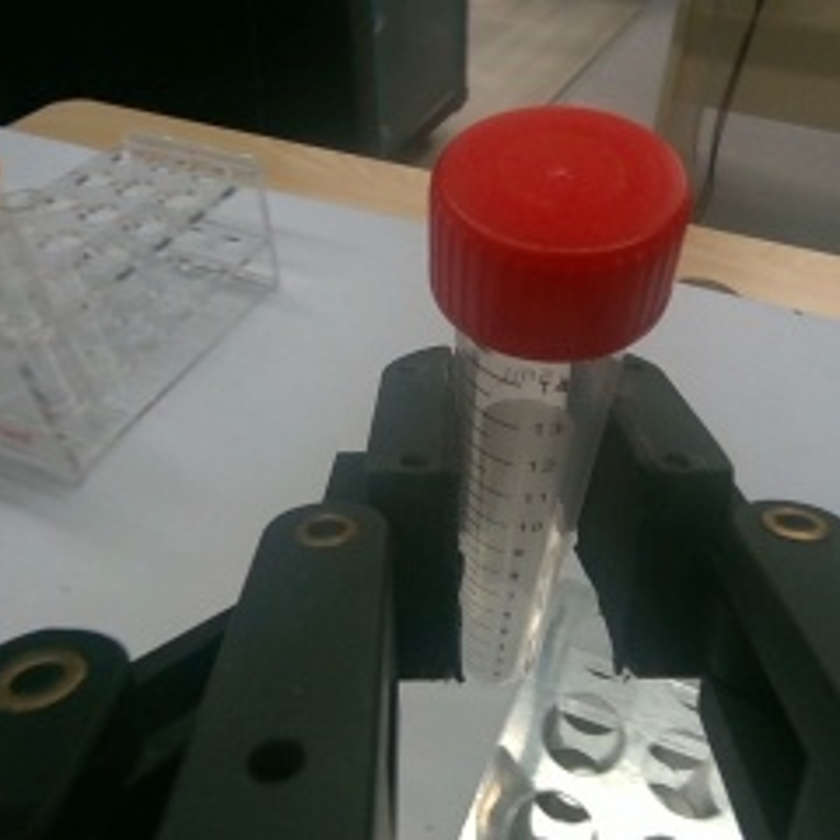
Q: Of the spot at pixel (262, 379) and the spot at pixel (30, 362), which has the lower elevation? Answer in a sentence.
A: It's the spot at pixel (262, 379).
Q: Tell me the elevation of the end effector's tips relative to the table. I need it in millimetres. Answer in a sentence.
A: The drop is 157mm.
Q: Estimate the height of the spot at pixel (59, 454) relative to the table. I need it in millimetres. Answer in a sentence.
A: It's 16mm up.
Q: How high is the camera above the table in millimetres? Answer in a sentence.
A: The camera is at 241mm.
